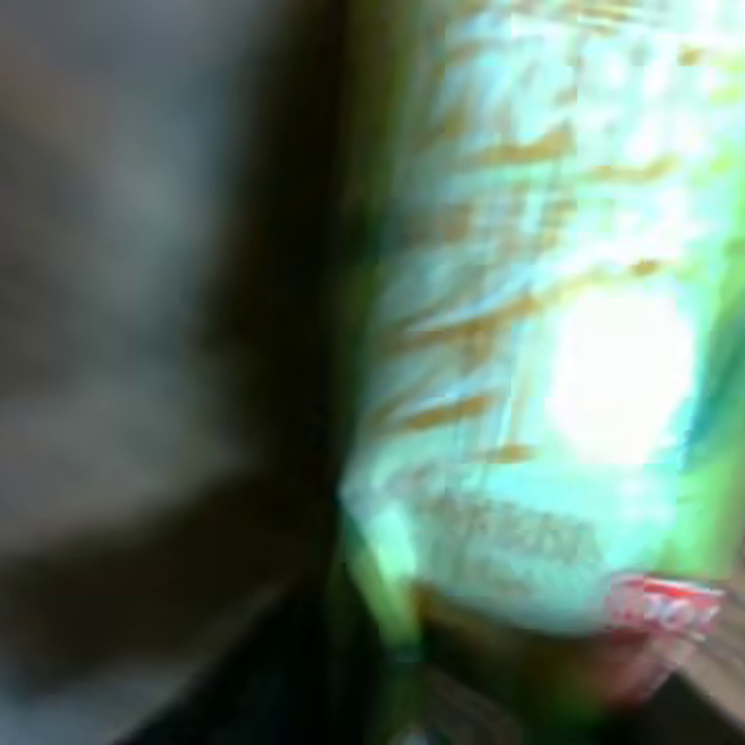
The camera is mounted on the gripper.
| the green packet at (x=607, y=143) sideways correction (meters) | right: 0.018 |
